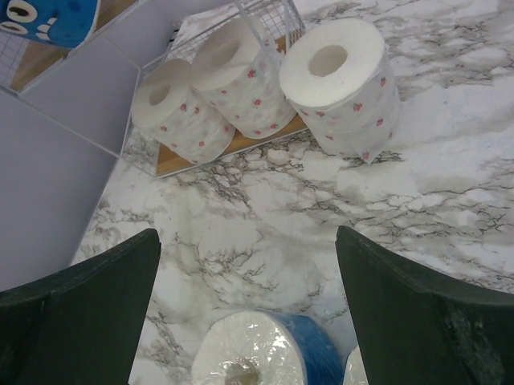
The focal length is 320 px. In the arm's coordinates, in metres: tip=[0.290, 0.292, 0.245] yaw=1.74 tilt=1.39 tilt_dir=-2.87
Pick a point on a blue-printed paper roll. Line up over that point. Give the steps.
Blue-printed paper roll: at (252, 348)
Spot straight below the gripper: (365, 301)
Gap right in the image ≈ -0.075 m
Gap up in the image ≈ -0.044 m
Image right, in the arm's axes = (cos(yaw), sin(yaw)) = (cos(1.74), sin(1.74)) = (-0.168, 0.986)
Image up, in the arm's axes = (-sin(yaw), cos(yaw)) = (-0.986, -0.168)
Move = gap right × image right + gap up × image up = -0.075 × (-0.168, 0.986) + (-0.044) × (-0.986, -0.168) = (0.056, -0.067) m
Goal = tip + move = (0.290, 0.292) + (0.056, -0.067) = (0.346, 0.225) m
Distance to move = √(0.056² + (-0.067)²) = 0.087 m
Lined up to begin with (within 0.02 m)? 0.087 ≥ 0.02, so no
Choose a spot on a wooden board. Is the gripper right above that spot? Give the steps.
Wooden board: at (170, 164)
Spot straight below the gripper: (365, 301)
Gap right in the image ≈ -0.286 m
Gap up in the image ≈ 0.252 m
Image right, in the arm's axes = (cos(yaw), sin(yaw)) = (cos(1.74), sin(1.74)) = (-0.168, 0.986)
Image up, in the arm's axes = (-sin(yaw), cos(yaw)) = (-0.986, -0.168)
Move = gap right × image right + gap up × image up = -0.286 × (-0.168, 0.986) + 0.252 × (-0.986, -0.168) = (-0.200, -0.324) m
Goal = tip + move = (0.290, 0.292) + (-0.200, -0.324) = (0.090, -0.032) m
Distance to move = √((-0.200)² + (-0.324)²) = 0.381 m
Lined up (within 0.02 m)? 0.381 ≥ 0.02, so no
